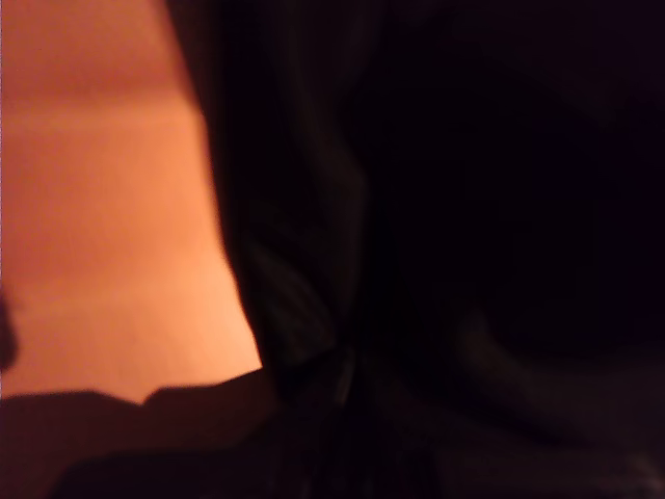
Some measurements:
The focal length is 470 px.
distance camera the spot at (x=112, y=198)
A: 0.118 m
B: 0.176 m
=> A
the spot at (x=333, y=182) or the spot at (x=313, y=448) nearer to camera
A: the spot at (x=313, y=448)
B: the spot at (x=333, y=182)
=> A
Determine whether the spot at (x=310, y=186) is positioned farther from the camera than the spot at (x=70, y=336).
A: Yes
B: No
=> A
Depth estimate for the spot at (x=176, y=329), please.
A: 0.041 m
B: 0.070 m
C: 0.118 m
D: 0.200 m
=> C
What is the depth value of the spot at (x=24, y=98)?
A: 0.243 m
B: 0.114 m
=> B
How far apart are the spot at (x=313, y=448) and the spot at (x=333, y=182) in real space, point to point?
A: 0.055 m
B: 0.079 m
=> B
